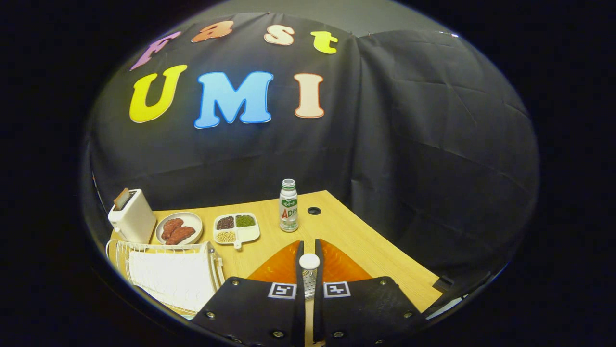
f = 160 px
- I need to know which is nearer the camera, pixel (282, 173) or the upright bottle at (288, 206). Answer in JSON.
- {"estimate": "upright bottle at (288, 206)"}
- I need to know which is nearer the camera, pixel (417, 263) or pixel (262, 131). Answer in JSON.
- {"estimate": "pixel (417, 263)"}
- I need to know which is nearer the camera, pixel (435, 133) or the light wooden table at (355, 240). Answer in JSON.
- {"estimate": "light wooden table at (355, 240)"}
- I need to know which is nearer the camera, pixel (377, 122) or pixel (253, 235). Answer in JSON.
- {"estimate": "pixel (253, 235)"}
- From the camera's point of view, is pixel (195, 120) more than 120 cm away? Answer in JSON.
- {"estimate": false}
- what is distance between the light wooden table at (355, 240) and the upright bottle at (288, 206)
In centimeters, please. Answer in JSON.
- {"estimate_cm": 25.5}
